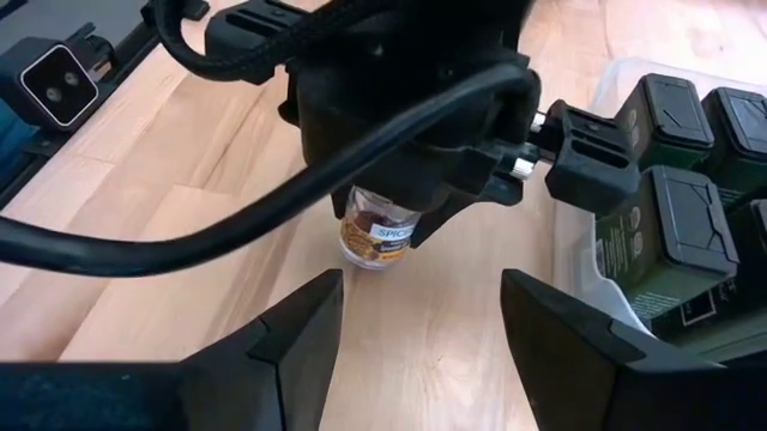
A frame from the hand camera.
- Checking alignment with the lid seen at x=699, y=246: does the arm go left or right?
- Right, that's it.
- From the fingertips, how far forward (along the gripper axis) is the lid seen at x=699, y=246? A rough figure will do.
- The lid seen at x=699, y=246 is 5 centimetres ahead.
